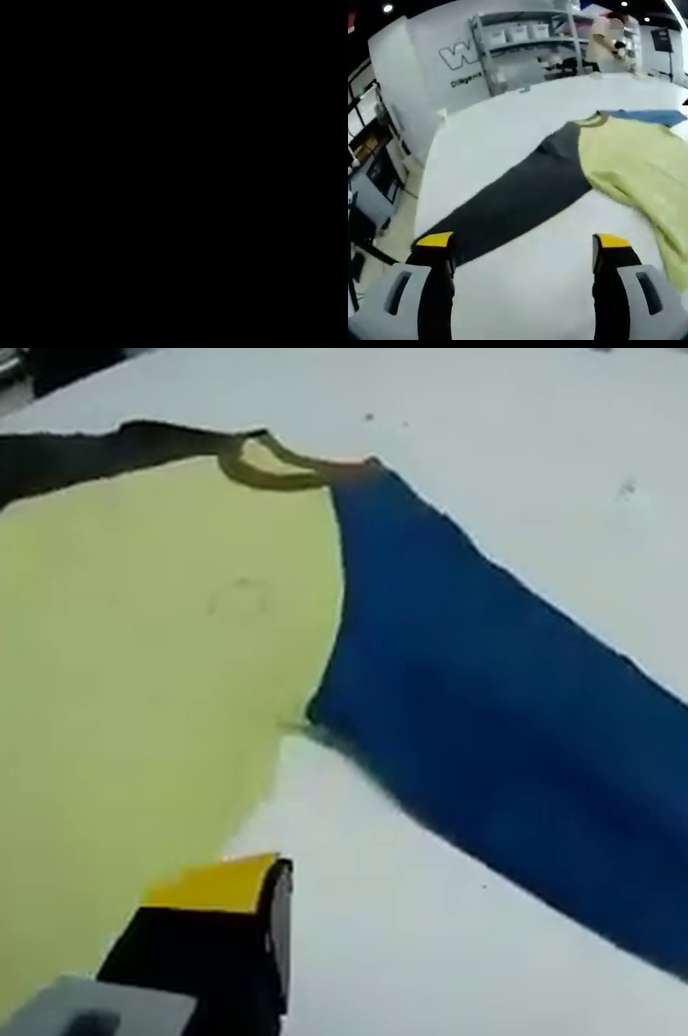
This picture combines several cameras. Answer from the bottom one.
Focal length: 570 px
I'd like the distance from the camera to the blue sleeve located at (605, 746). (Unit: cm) 21.4
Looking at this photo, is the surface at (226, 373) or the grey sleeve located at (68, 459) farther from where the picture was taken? surface at (226, 373)
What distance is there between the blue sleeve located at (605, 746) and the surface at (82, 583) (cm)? 29.8
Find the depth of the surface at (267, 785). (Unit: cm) 22.1
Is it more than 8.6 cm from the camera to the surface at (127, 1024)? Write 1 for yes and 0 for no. 0
